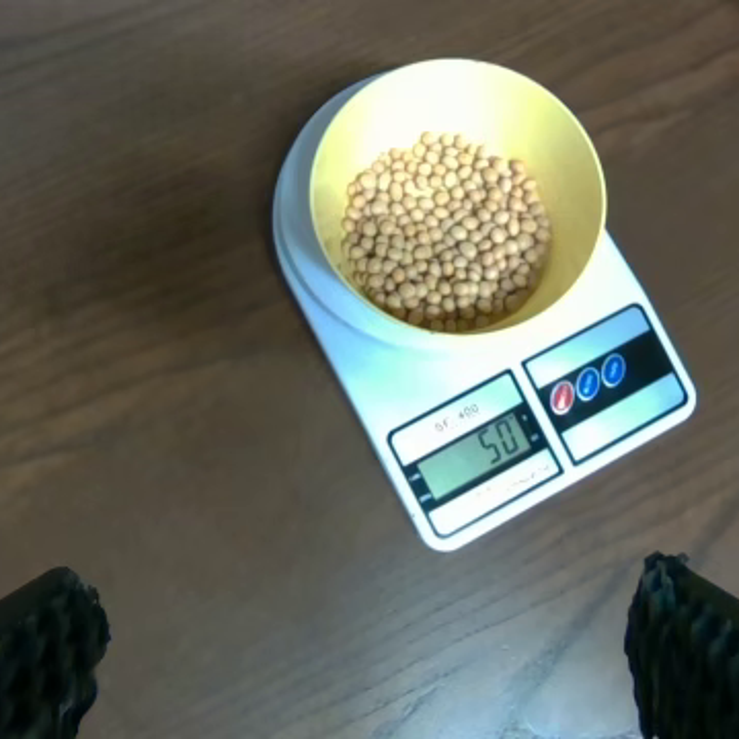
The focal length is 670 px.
What's the distance to the white scale at (530, 444) from the camera position?
31.4 centimetres
What's the distance to the pale yellow bowl at (440, 196) from the camera position?
30.4 centimetres
Relative to my gripper, is the white scale at (530, 444) on the left or the right?
right
Could you tell me how far to the left or right the pale yellow bowl at (440, 196) is from the fingers?
right: 3.3 centimetres
vertical offset of the pale yellow bowl at (440, 196) from the tool axis in the gripper's own frame?
up: 1.0 centimetres
